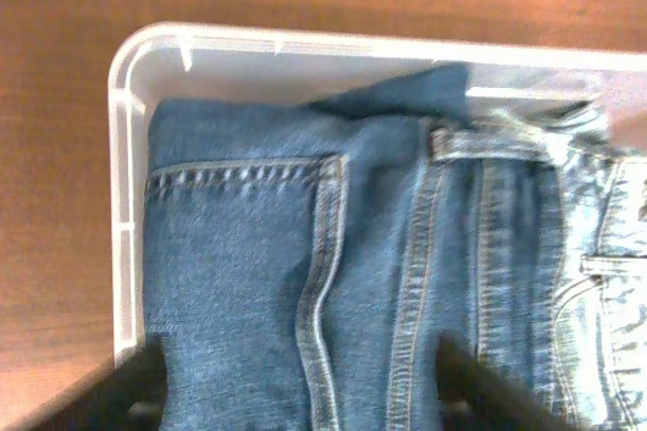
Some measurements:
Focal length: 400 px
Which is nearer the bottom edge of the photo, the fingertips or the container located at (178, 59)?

The fingertips

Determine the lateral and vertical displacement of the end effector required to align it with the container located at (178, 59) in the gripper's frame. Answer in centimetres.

5.7 left, then 5.5 up

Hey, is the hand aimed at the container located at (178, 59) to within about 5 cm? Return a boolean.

False

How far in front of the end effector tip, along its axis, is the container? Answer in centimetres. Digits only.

12.5

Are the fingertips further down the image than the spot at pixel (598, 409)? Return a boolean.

False

